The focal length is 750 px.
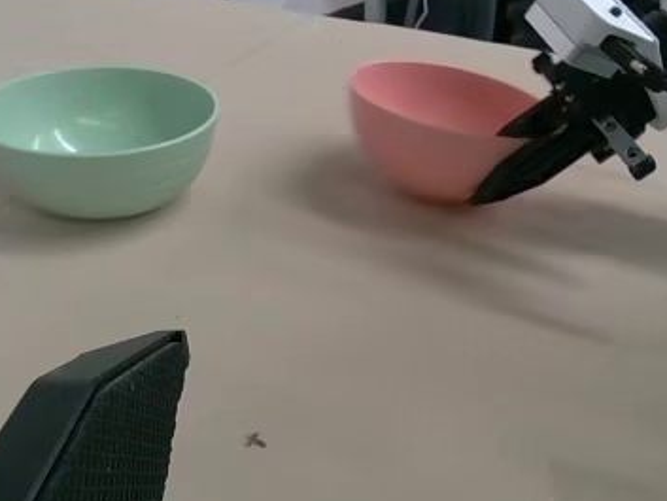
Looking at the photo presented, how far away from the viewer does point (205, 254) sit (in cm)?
39.5

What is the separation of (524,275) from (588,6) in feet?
0.448

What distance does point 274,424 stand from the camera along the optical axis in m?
0.291

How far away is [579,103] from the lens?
382mm

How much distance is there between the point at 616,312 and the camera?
365 mm

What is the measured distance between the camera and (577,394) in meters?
0.314

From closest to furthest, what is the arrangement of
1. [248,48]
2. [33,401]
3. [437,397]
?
[33,401], [437,397], [248,48]

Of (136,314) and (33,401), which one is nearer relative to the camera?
(33,401)

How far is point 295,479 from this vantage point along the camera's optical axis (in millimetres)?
268

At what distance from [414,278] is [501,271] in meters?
0.048

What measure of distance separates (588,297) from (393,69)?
0.204 metres

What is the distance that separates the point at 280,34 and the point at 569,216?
422mm

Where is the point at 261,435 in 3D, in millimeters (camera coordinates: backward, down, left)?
(-286, 72, 27)

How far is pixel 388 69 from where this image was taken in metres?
0.488

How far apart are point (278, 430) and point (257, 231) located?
15.1 centimetres

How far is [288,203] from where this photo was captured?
0.444 metres

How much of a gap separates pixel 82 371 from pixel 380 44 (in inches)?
27.89

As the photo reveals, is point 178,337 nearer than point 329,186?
Yes

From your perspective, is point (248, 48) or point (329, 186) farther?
point (248, 48)

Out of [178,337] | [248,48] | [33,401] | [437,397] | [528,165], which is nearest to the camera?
[33,401]

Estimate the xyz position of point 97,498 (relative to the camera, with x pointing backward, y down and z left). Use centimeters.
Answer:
(-7.2, 2.4, 2.3)

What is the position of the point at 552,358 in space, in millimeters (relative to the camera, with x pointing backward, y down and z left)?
(-335, 50, -101)

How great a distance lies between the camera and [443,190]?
1.433ft
